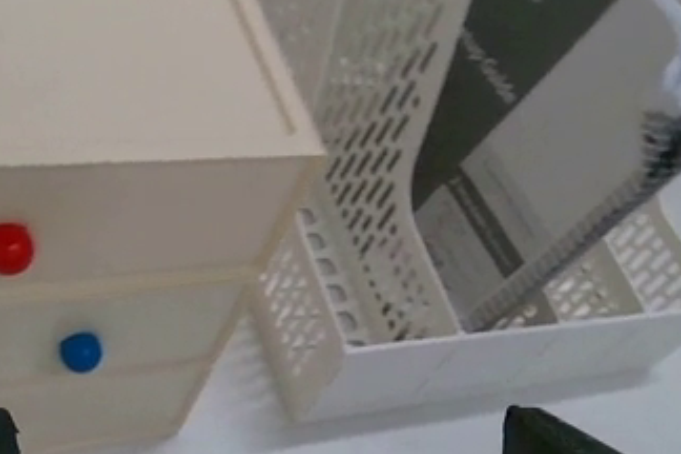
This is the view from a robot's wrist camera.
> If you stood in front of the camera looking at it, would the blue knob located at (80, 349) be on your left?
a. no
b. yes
a. no
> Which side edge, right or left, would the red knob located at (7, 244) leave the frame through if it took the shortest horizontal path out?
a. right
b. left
b. left
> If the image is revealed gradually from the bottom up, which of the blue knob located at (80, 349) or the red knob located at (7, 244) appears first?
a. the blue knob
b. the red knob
a. the blue knob
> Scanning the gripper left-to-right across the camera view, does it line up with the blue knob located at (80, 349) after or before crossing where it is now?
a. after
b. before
b. before
